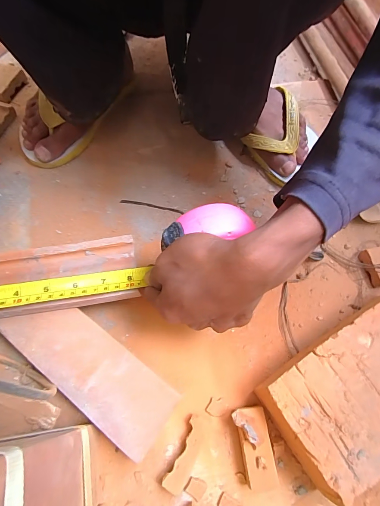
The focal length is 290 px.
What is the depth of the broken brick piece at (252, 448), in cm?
25.8
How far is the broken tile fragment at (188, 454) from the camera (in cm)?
25.9
